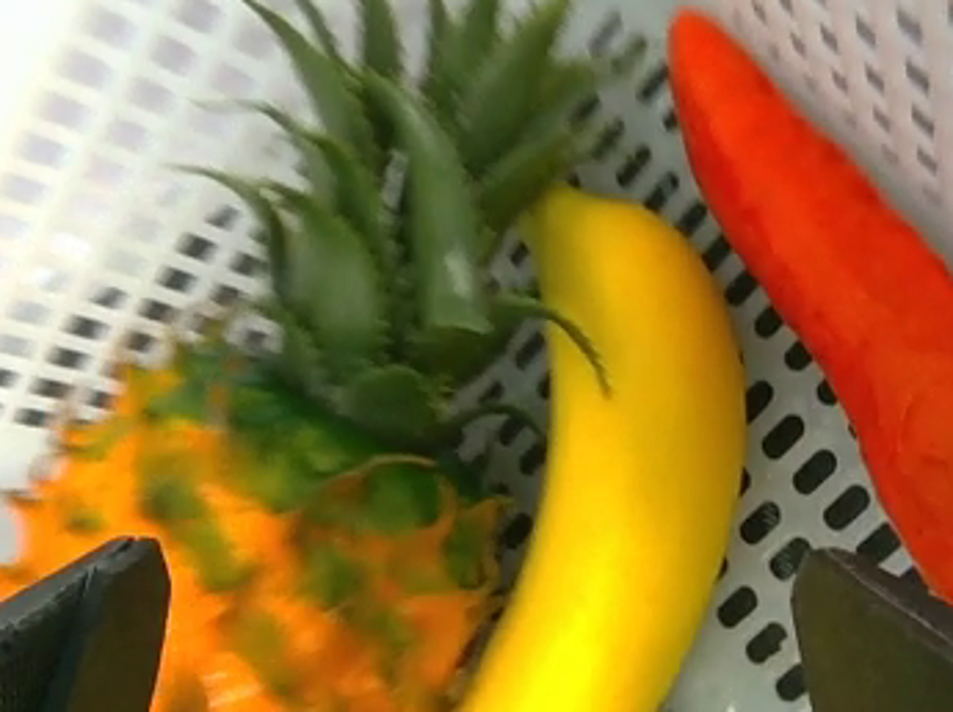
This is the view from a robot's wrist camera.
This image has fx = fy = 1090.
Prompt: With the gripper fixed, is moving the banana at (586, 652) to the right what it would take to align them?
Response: Nope.

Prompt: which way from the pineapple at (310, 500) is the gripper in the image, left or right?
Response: right

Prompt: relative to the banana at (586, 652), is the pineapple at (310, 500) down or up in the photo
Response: up

